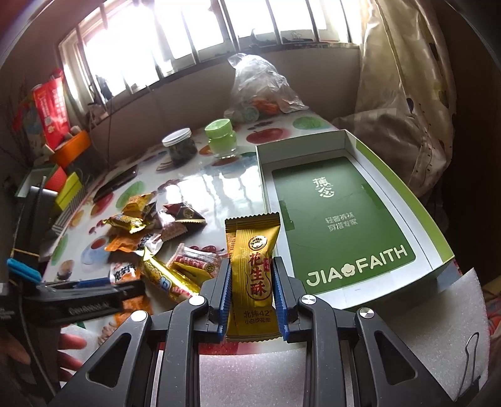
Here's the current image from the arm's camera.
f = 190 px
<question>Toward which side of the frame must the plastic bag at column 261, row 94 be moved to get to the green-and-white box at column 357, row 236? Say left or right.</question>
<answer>right</answer>
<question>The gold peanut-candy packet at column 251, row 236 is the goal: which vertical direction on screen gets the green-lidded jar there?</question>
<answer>down</answer>
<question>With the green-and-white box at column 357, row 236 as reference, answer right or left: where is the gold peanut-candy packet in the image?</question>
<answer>left</answer>
